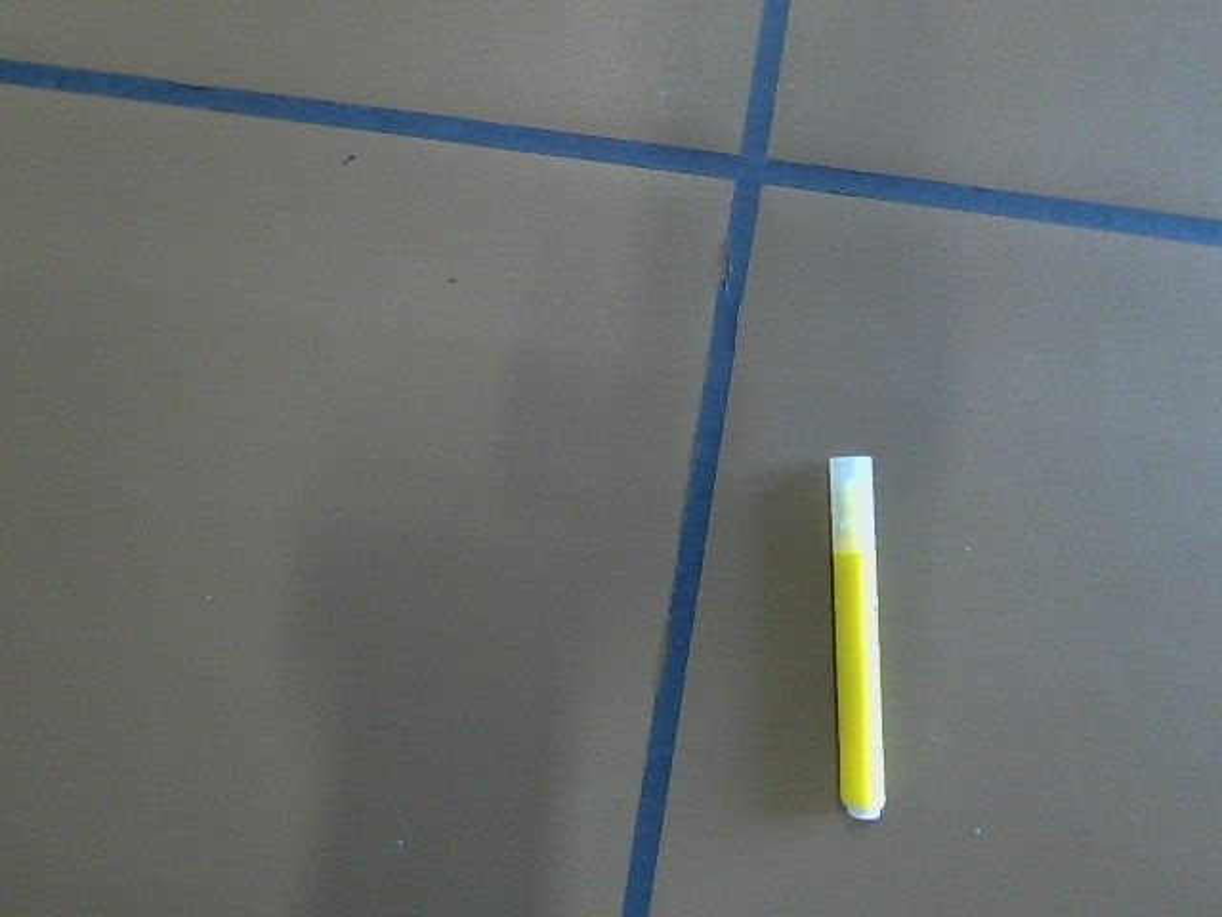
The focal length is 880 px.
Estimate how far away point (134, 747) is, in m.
0.348
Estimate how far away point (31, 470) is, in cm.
35.6
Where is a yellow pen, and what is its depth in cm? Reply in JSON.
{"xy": [858, 648], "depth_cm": 32.7}
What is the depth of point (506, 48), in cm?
35.5
